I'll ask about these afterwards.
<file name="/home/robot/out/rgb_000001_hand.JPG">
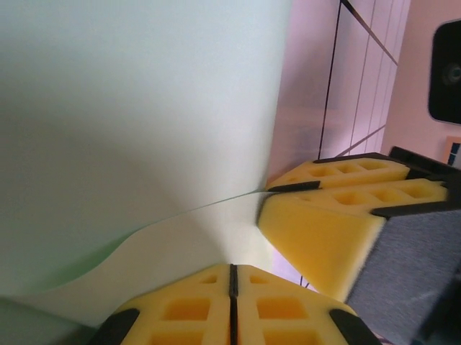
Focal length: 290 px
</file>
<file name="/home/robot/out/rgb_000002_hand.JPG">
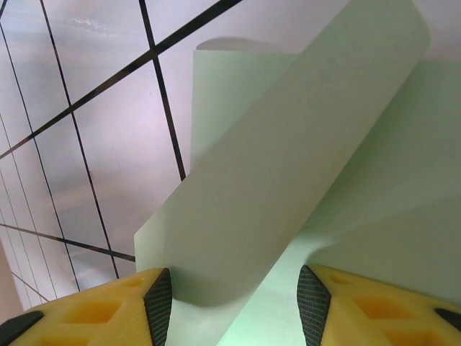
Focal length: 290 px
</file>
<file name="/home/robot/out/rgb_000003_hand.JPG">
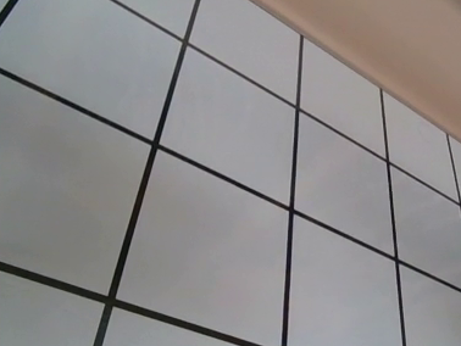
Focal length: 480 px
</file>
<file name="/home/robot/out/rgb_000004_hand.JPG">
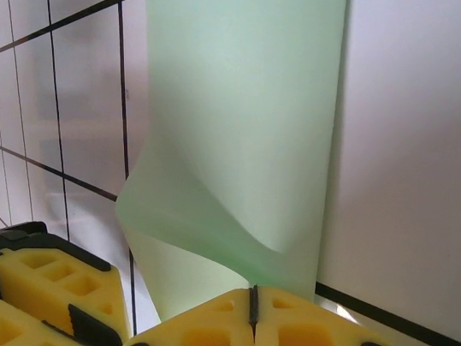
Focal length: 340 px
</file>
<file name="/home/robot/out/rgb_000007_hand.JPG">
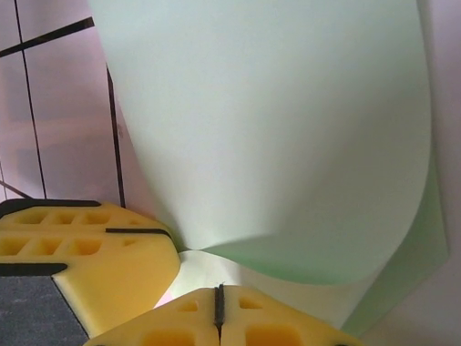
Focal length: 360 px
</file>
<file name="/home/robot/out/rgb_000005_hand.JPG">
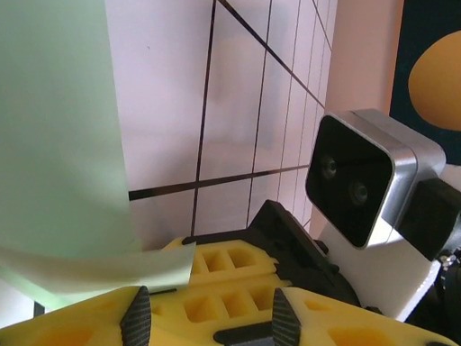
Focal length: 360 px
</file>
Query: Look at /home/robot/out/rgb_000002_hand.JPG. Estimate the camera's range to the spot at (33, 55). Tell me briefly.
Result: Depth: 20.6 cm.
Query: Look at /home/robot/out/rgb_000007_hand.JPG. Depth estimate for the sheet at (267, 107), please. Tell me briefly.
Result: Roughly 9.3 cm from the viewpoint.
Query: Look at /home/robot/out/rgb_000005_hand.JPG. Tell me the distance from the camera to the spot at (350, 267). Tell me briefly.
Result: About 16.6 cm.
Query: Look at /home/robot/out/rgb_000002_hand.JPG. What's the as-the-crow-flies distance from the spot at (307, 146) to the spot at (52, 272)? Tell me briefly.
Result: Around 36.2 cm, point to point.
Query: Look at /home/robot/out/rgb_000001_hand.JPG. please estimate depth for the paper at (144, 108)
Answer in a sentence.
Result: It's about 6.2 cm away.
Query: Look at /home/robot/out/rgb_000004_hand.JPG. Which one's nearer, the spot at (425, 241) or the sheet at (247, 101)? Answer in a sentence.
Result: It's the spot at (425, 241).
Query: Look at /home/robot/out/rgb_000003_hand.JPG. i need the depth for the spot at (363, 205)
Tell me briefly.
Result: Looks like 36.5 cm.
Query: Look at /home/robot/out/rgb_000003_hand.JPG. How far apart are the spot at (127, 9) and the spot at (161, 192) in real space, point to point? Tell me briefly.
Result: 14.2 cm or so.
